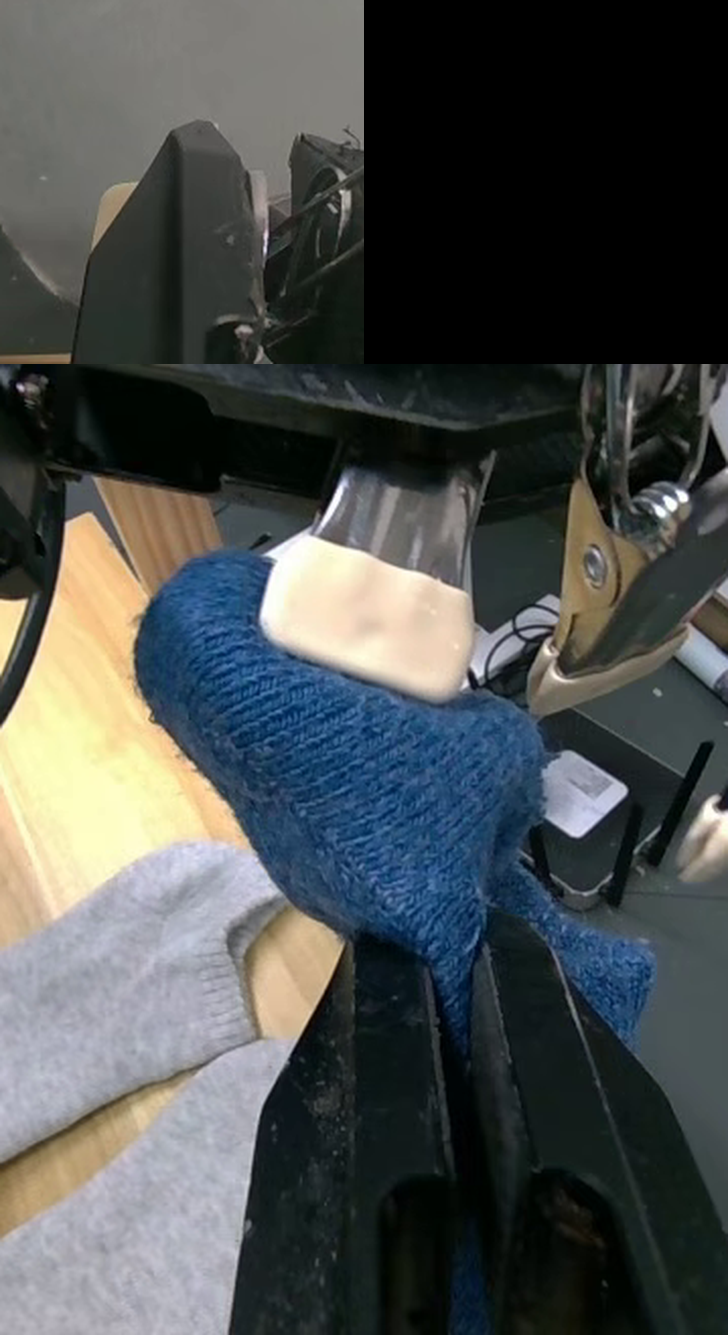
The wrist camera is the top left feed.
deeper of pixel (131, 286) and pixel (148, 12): Pixel (148, 12).
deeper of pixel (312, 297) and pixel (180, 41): Pixel (180, 41).
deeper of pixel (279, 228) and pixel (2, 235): Pixel (2, 235).
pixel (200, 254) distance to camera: 68 mm.
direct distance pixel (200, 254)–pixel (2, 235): 1051 mm.
